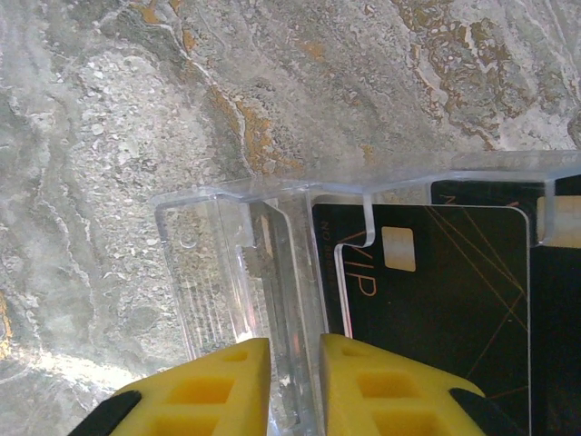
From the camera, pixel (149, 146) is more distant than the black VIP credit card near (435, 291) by 5.0 centimetres.
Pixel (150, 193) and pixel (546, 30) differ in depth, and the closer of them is pixel (150, 193).
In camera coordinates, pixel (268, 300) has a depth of 15.4 centimetres.
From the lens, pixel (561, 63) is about 17.2 centimetres away.
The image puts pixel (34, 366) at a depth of 13.6 centimetres.
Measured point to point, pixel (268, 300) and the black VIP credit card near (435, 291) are 8.5 centimetres apart.
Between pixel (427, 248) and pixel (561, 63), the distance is 15.9 centimetres.
